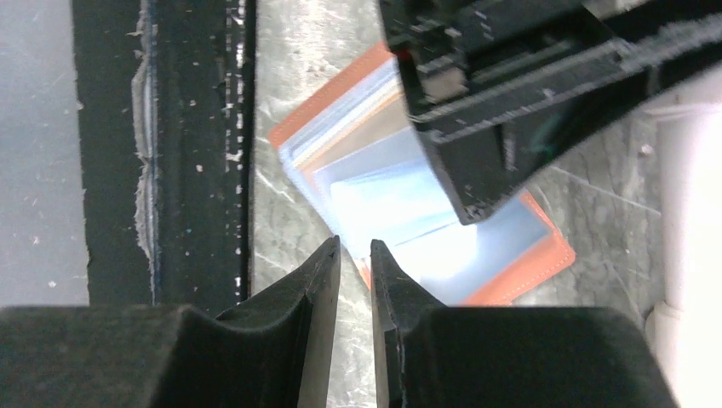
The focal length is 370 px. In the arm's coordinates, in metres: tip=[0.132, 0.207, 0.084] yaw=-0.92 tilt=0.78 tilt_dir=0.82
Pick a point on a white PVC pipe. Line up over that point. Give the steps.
White PVC pipe: pixel (685, 319)
Spot straight below the gripper: (372, 227)
Error right in the image ≈ 0.138 m
Error up in the image ≈ -0.031 m
Image right, in the arm's axes = (cos(yaw), sin(yaw)) = (cos(-0.92), sin(-0.92)) = (0.606, -0.796)
Image up, in the arm's axes = (-sin(yaw), cos(yaw)) = (0.796, 0.606)
Move = error right × image right + error up × image up = 0.138 × (0.606, -0.796) + (-0.031) × (0.796, 0.606) = (0.059, -0.129) m
Goal = tip + move = (0.132, 0.207) + (0.059, -0.129) = (0.191, 0.078) m
Length of the move = √(0.059² + (-0.129)²) = 0.142 m
Already lined up (within 0.02 m)? 0.142 ≥ 0.02, so no
